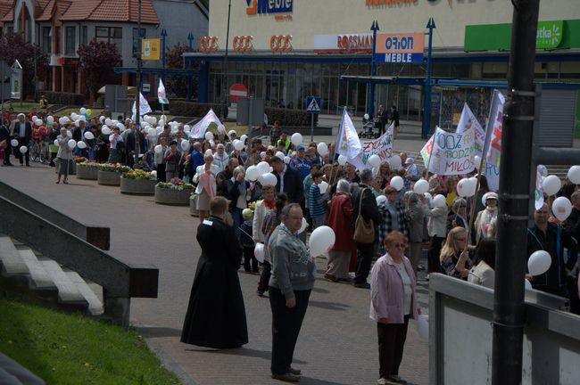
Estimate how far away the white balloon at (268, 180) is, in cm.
1549.2
